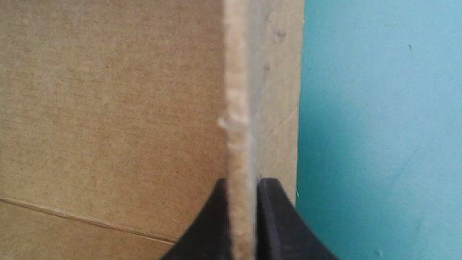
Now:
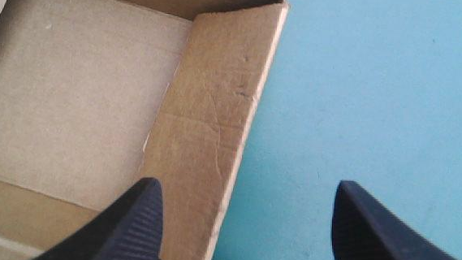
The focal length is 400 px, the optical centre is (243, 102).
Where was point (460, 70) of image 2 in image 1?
[439, 77]
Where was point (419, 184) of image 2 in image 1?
[399, 200]
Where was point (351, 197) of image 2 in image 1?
on the gripper
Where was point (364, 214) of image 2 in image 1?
on the gripper
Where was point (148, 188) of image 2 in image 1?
on the gripper
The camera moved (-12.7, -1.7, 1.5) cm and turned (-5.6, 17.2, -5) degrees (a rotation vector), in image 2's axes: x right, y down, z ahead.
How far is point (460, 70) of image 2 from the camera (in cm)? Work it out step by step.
In image 1: (439, 77)
Lens distortion: small
Corrected for the turn = (439, 77) rotated by (5.6, -17.2, 5) degrees = (310, 52)
Parallax in x = 310 - 460 = -150 px
Pixels from centre = 310 - 243 = 67 px
Depth = (focal length * move right - pixels from centre * move ahead) / parallax = (400 * (-12.7) - 67 * 1.5) / (-150) = (-5080 - 100.5) / (-150) = -5180.5 / (-150) = 34.5 cm
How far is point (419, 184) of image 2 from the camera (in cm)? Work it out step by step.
In image 1: (399, 200)
Lens distortion: small
Corrected for the turn = (399, 200) rotated by (5.6, -17.2, 5) degrees = (264, 161)
Parallax in x = 264 - 419 = -155 px
Pixels from centre = 264 - 243 = 21 px
Depth = (focal length * move right - pixels from centre * move ahead) / parallax = (400 * (-12.7) - 21 * 1.5) / (-155) = (-5080 - 31.5) / (-155) = -5111.5 / (-155) = 33.0 cm
